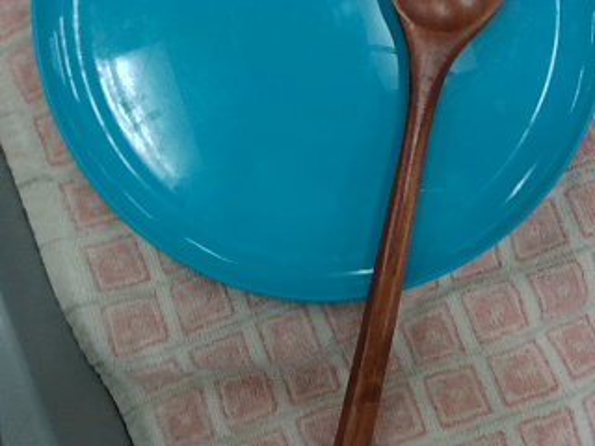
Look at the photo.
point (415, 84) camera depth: 18 centimetres.
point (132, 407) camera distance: 19 centimetres.
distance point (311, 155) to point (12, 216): 9 centimetres.
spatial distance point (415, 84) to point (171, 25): 8 centimetres.
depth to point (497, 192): 18 centimetres.
